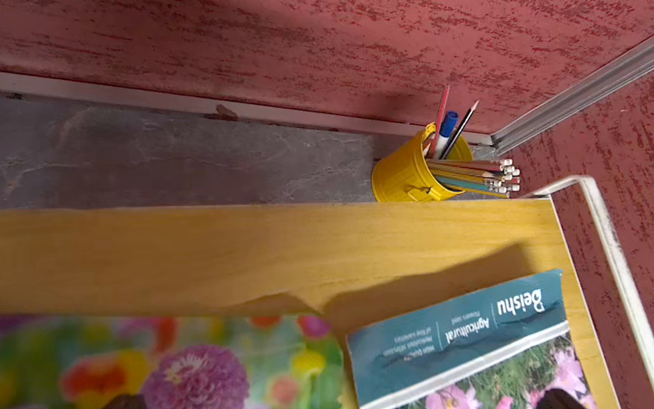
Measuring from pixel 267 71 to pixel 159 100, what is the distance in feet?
0.440

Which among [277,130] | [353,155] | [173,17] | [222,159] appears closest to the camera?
[173,17]

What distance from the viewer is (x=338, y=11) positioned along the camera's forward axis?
0.421m

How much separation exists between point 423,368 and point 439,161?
0.409m

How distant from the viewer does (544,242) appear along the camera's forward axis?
198 mm

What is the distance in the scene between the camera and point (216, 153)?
1.624ft

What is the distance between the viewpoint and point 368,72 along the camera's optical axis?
0.537m

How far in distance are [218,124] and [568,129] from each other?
0.599 metres

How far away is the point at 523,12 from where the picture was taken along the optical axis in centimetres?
46.6

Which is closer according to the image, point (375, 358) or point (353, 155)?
point (375, 358)

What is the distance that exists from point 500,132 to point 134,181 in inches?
26.32

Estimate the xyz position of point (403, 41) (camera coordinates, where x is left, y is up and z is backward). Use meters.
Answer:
(-0.095, 0.188, -0.485)

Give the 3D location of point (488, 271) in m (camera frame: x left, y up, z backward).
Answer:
(-0.069, -0.027, -0.174)

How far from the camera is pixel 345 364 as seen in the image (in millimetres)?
131

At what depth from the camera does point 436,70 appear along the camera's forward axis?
1.834ft

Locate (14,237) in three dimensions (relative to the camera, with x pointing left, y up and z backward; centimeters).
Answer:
(7.7, -0.7, -10.3)

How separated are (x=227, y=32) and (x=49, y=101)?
0.196 metres

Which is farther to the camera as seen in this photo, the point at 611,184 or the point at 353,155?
the point at 611,184

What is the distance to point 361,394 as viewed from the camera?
125mm

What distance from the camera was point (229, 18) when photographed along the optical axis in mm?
410

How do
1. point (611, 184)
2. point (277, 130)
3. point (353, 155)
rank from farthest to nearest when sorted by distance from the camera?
point (611, 184) → point (353, 155) → point (277, 130)

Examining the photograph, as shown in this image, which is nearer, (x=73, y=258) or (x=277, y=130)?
(x=73, y=258)

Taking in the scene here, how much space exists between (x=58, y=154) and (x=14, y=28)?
11.5cm
